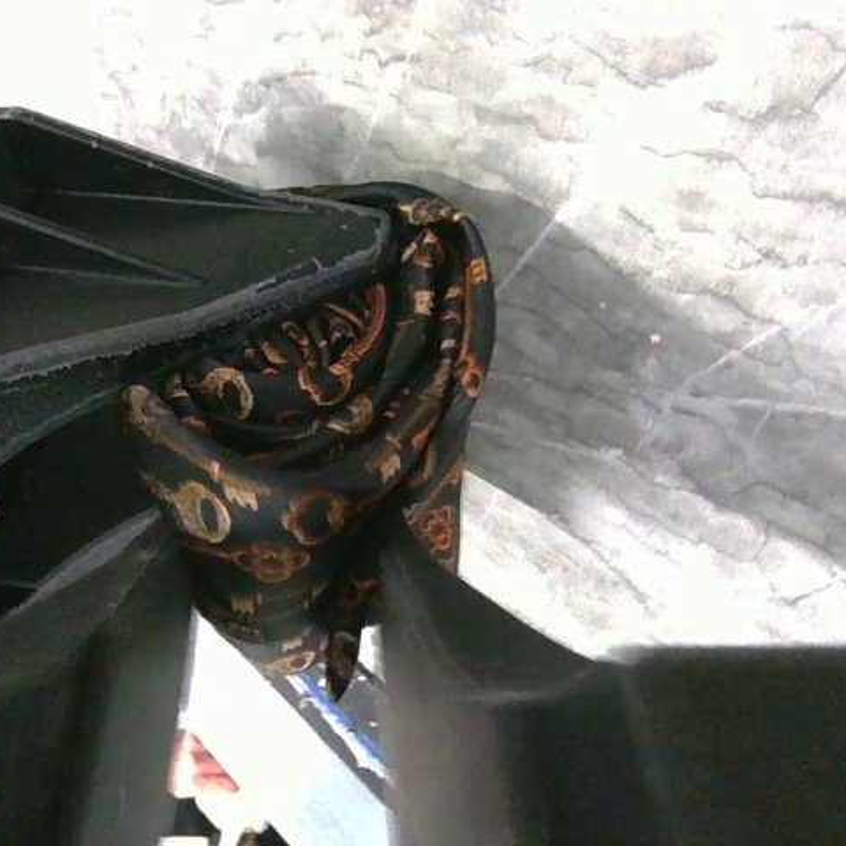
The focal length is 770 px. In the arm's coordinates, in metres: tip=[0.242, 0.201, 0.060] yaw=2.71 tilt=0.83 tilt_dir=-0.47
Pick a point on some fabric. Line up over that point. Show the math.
Fabric: at (298, 439)
Spot straight below the gripper: (457, 387)
Offset right in the picture ≈ 0.007 m, ignoring height (the point only appears left of the landing spot because of the viewpoint)
Offset up in the picture ≈ 0.030 m, ignoring height (the point only appears below the landing spot because of the viewpoint)
Picture right, in the arm's axes = (cos(yaw), sin(yaw)) = (cos(2.71), sin(2.71)) = (-0.908, 0.418)
Picture up, in the arm's axes = (-sin(yaw), cos(yaw)) = (-0.418, -0.908)
Move = offset right × picture right + offset up × picture up = 0.007 × (-0.908, 0.418) + 0.030 × (-0.418, -0.908) = (-0.019, -0.024) m
Goal = tip + move = (0.242, 0.201) + (-0.019, -0.024) = (0.223, 0.177) m
Length of the move = √((-0.019)² + (-0.024)²) = 0.031 m
Lined up already (within 0.02 m)? 0.031 ≥ 0.02, so no
